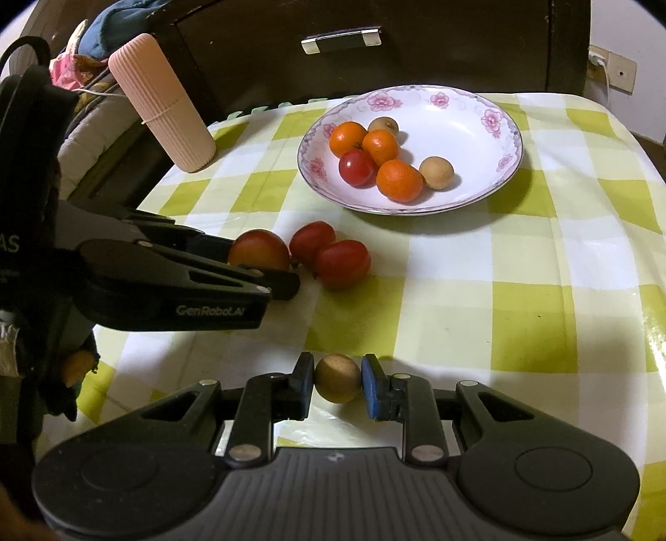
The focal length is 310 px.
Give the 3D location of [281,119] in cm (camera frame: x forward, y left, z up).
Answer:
(34.4, 6.7, 21.4)

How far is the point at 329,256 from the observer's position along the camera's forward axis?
191 millimetres

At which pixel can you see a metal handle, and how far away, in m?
(341, 40), 0.254 m

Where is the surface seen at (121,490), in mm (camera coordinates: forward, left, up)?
(37, 39, -37)

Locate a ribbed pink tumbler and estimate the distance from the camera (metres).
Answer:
(162, 104), 0.249 metres

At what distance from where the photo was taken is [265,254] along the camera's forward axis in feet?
0.64

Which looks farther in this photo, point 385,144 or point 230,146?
point 230,146

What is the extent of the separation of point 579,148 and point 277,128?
1.087 feet

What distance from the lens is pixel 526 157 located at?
214mm

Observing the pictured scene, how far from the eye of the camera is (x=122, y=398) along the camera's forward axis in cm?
20.0

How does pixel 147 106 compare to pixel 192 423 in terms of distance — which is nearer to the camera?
pixel 192 423

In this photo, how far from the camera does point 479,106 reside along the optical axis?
22.2 centimetres

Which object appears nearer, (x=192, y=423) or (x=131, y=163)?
(x=192, y=423)

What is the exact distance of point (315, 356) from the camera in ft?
0.61

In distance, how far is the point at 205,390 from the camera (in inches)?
3.30

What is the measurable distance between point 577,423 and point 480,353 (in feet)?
0.24

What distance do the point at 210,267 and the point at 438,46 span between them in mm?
317

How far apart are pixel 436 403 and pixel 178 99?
0.36m

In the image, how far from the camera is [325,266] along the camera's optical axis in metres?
0.19
